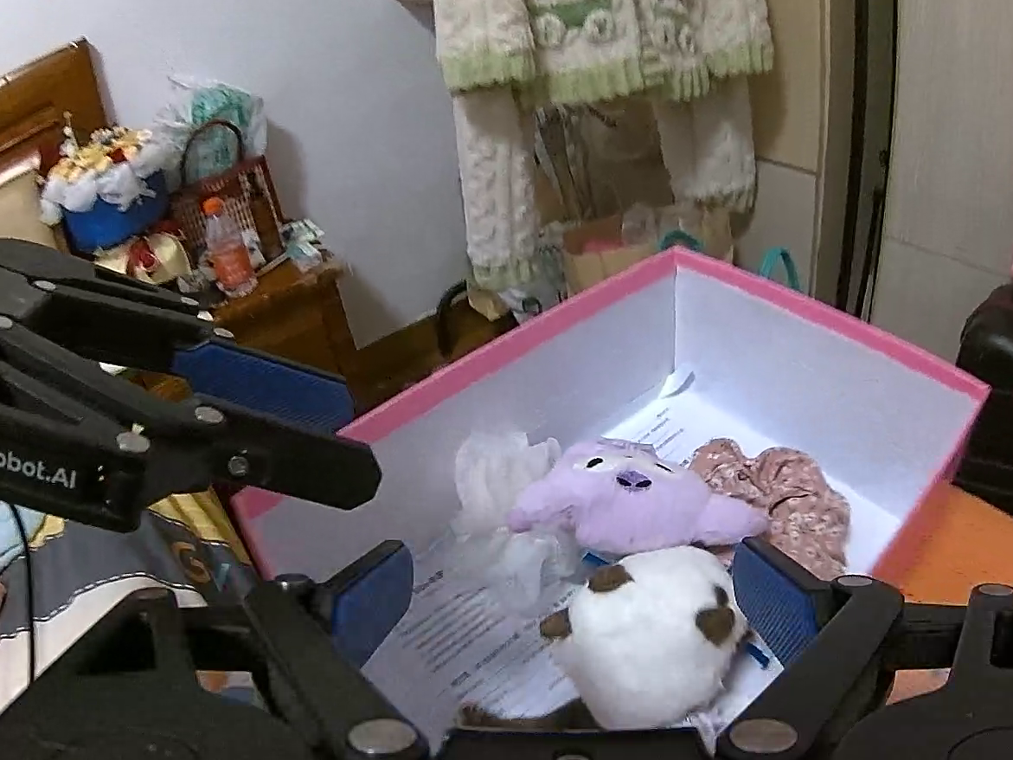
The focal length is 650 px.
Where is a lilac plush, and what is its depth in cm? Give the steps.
Position in the image: (637, 506)
Edge pixels: (540, 479), (755, 534)
Size in the image = √((755 - 540)² + (534 - 479)²) = 222 px
Physical size ≈ 9.5 cm
Distance = focal length × physical size / size in the image = 650 × 9.5 / 222 = 27.8 cm
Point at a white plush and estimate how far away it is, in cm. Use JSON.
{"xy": [646, 640], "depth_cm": 23.0}
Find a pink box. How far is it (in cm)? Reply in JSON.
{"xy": [829, 336], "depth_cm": 32.3}
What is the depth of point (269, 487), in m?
0.146
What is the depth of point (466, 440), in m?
0.331
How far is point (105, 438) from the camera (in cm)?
10.1
